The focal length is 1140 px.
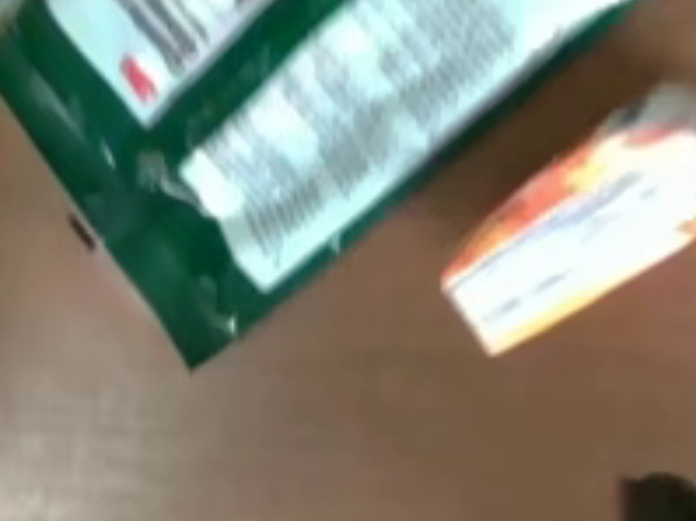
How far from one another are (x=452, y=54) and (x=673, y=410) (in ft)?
0.39

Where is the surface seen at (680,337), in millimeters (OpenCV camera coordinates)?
(92, 20, 337)

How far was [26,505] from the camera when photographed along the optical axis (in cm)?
44.6

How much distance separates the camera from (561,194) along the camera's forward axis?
29.0cm

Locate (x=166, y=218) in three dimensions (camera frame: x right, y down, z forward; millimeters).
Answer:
(-62, -14, 384)

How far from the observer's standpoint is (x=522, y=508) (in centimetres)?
36.6

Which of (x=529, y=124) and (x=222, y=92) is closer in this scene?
(x=529, y=124)

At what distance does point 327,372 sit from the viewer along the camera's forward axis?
1.255ft

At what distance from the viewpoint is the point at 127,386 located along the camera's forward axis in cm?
41.5

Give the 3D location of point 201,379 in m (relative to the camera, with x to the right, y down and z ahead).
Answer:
(-0.052, 0.041, 0.402)

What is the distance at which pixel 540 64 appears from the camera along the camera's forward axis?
323mm

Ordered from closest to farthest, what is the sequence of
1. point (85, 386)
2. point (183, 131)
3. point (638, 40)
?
1. point (638, 40)
2. point (183, 131)
3. point (85, 386)

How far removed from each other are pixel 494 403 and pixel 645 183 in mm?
107

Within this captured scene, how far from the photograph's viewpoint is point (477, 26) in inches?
12.78

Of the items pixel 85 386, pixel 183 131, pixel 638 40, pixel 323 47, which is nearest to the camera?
pixel 638 40

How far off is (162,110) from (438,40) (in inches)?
3.90

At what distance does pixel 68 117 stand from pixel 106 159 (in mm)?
21

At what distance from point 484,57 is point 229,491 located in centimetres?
17.9

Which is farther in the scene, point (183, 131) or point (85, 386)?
point (85, 386)

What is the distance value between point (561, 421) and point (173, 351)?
0.441 feet

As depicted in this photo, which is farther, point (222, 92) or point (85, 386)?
point (85, 386)

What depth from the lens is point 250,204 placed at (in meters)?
0.37

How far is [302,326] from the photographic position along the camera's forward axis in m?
0.38
